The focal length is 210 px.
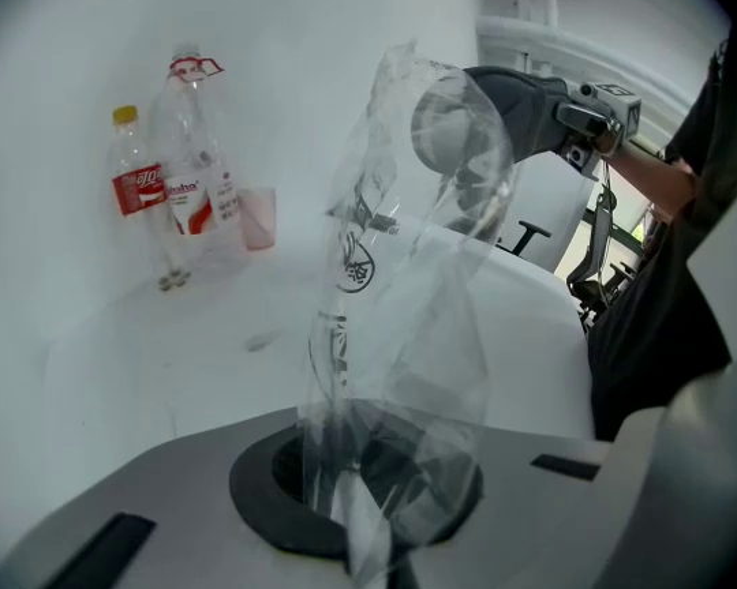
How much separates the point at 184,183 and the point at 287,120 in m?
0.239

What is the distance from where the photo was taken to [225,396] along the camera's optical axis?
0.138 m

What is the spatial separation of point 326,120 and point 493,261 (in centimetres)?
47.1

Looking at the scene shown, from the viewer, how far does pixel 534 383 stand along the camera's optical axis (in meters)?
0.180

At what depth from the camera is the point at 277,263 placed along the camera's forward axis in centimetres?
30.3

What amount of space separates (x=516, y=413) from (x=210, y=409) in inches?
10.56

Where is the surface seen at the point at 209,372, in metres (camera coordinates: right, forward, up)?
(-0.145, 0.150, -0.072)

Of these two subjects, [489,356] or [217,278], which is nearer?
[489,356]

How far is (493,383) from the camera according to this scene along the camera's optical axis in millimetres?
179

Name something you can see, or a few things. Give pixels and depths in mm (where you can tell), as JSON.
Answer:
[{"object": "pink cup", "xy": [258, 217], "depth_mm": 309}, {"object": "clear plastic bag", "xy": [410, 239]}]

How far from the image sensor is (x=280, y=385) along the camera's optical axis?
0.157 meters

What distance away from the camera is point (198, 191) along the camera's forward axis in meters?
0.180

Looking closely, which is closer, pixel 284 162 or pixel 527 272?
pixel 284 162

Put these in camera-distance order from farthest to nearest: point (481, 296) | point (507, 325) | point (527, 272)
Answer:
point (527, 272)
point (481, 296)
point (507, 325)

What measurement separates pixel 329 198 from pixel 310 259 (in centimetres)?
26.2

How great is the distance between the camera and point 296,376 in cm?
16.6

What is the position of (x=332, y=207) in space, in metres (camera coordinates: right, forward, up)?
(-0.094, 0.523, 0.234)

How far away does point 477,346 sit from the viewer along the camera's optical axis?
0.212 m
